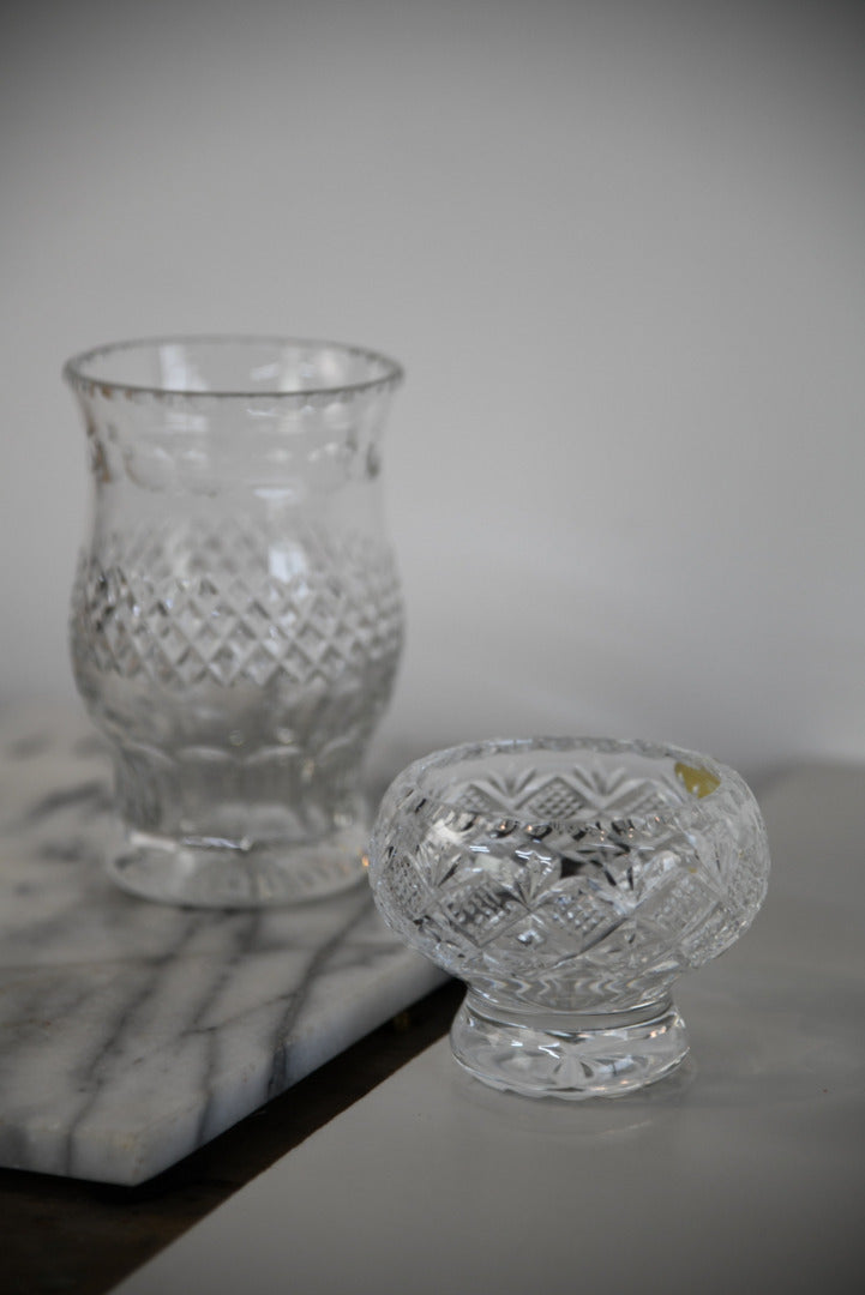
Would the cut crystal vase near (235, 609) go between two walls 8.4 inches apart? Return a boolean.

true

open gripper how much for the small crystal bowl? Answer in a sentence.

I'd say 4.4 inches.

how long the cut crystal vase near (235, 609) in real life
Tell me briefly.

About 7.9 inches.

how long is the thing, the vase pedestal foot near (239, 869)
Answer in a sentence.

It's 3.6 inches long.

Compute the depth of the small crystal bowl in camera coordinates. Tell me briefly.

27.4 inches.

